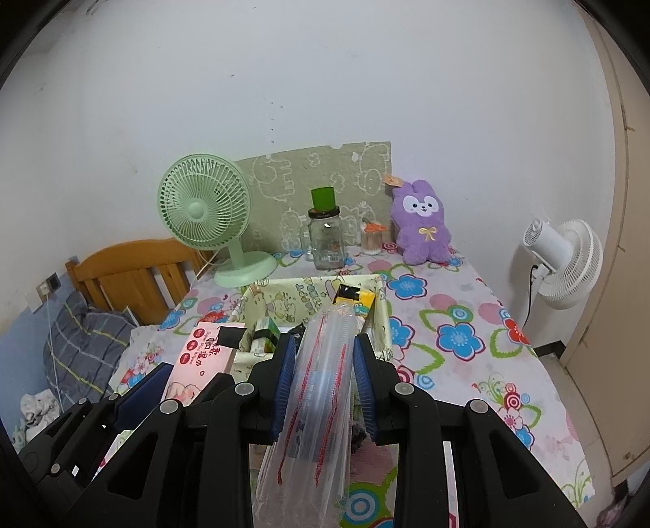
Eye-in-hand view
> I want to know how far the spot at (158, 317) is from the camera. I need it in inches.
34.1 in
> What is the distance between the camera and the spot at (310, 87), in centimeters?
49.5 cm
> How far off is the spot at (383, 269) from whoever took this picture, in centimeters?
55.7 cm
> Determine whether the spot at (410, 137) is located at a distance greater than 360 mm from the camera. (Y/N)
Y
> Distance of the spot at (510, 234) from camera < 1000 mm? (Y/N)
Y
